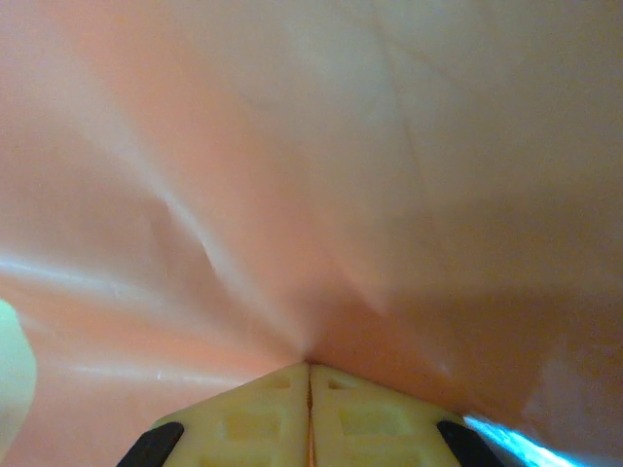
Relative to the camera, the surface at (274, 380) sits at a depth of 3.1in.
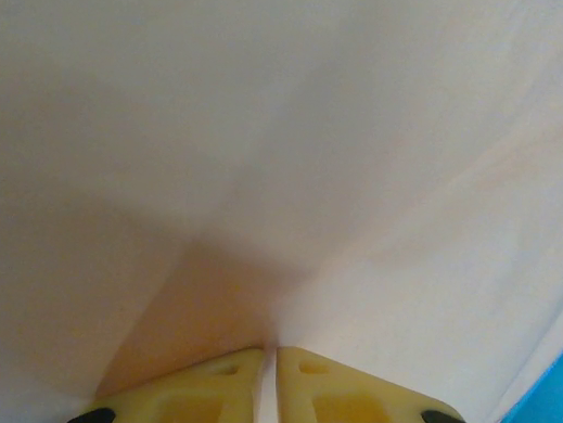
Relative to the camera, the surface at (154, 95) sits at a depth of 2.0in.
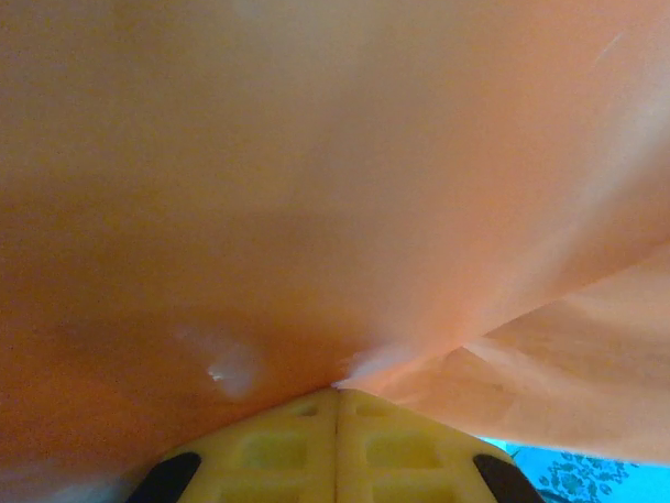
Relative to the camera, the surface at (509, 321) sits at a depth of 5.0in.
